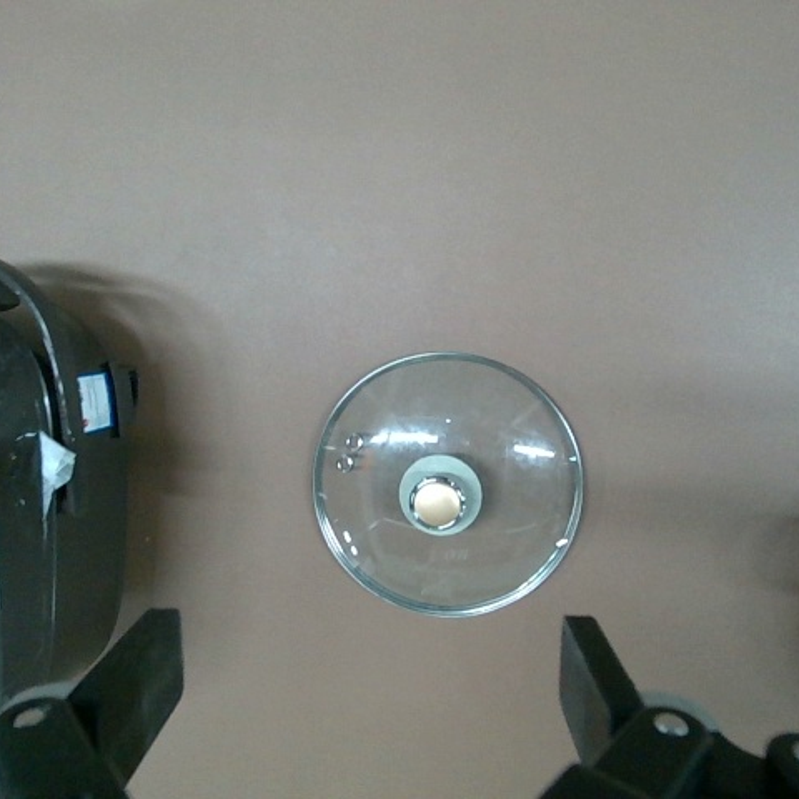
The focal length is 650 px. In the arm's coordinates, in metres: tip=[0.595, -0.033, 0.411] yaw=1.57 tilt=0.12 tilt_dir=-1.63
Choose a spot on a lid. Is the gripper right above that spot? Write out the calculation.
Lid: at (450, 475)
Going straight down, the gripper lands at: (457, 438)
Offset right in the picture ≈ -0.005 m
Offset up in the picture ≈ -0.025 m
Picture right, in the arm's axes = (cos(yaw), sin(yaw)) = (cos(1.57), sin(1.57)) = (0.001, 1.000)
Picture up, in the arm's axes = (-sin(yaw), cos(yaw)) = (-1.000, 0.001)
Move = offset right · picture right + offset up · picture up = -0.005 · (0.001, 1.000) + (-0.025) · (-1.000, 0.001) = (0.025, -0.005) m
New position = tip + move = (0.595, -0.033) + (0.025, -0.005) = (0.620, -0.038) m
Length of the move = √(0.025² + (-0.005)²) = 0.025 m
Lined up (within 0.02 m)? 0.025 ≥ 0.02, so no
